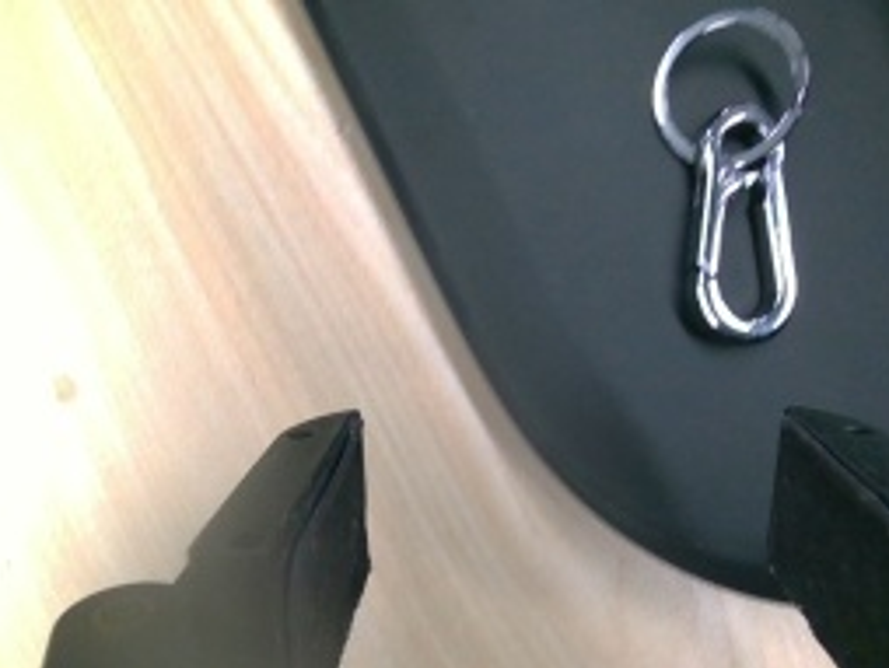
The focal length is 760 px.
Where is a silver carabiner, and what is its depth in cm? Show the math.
Pixel: (729, 176)
Edges: (743, 106), (743, 340)
Span in the image = 340 − 106 = 234 px
Actual span ≈ 5.0 cm
Distance = focal length × actual span / span in the image = 760 × 5.0 / 234 = 16.2 cm
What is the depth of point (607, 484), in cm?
16.7
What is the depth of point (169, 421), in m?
0.170
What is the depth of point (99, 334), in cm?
17.0
